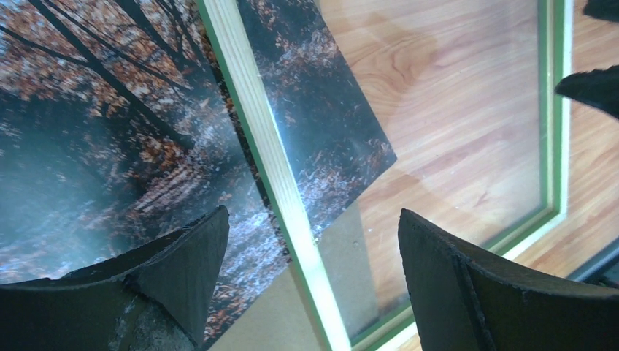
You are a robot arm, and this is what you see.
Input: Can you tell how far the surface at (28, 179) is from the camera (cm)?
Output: Roughly 16.2 cm.
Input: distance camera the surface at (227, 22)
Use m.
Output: Roughly 0.182 m.
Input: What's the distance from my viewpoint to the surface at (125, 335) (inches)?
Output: Roughly 2.7 in.
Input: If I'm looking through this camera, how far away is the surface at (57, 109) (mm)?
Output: Roughly 162 mm.
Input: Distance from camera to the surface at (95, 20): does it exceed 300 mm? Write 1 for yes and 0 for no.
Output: 0
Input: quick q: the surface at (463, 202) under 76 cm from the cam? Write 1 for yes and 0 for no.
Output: 1
